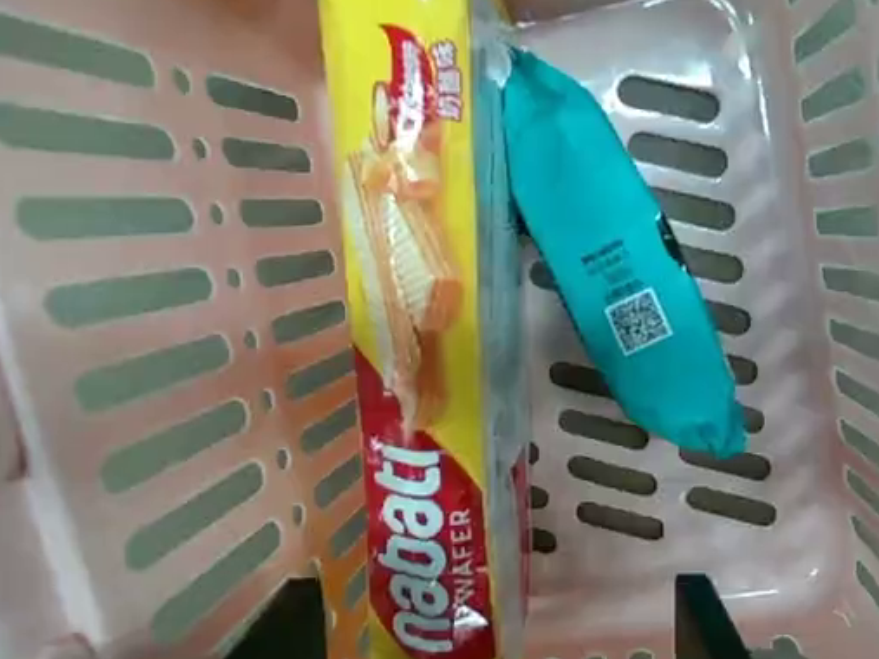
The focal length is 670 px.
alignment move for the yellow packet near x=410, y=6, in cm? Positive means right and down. -1.8, -12.6
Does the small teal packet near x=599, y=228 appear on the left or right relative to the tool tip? right
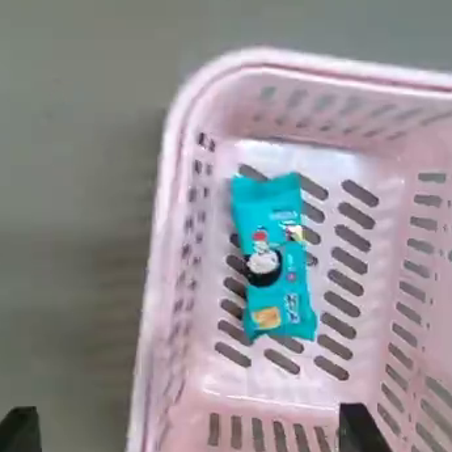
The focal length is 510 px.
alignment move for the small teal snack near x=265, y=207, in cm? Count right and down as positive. 4.0, -4.5
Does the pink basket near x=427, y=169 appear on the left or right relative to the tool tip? right
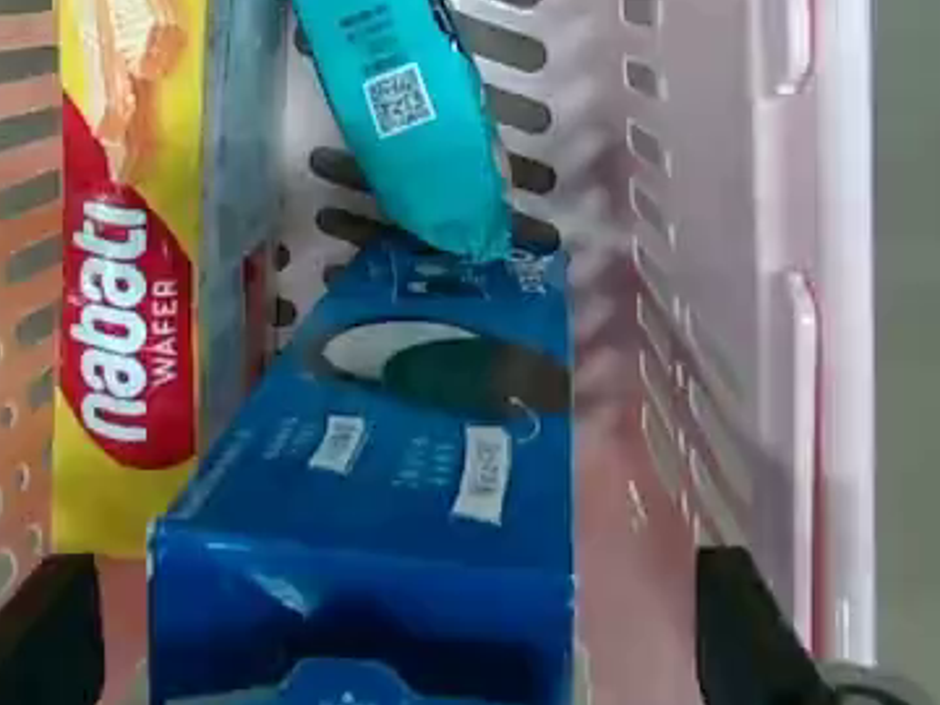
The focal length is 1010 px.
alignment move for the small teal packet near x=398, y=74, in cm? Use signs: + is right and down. -0.8, -7.5
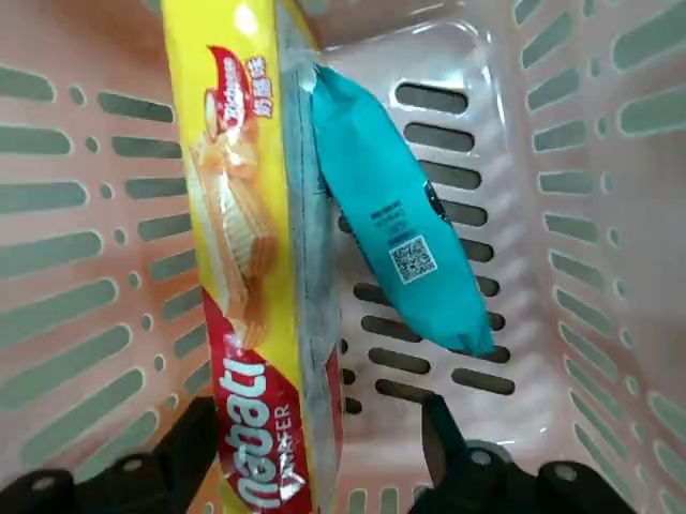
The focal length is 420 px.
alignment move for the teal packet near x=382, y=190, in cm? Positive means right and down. 2.3, -8.0
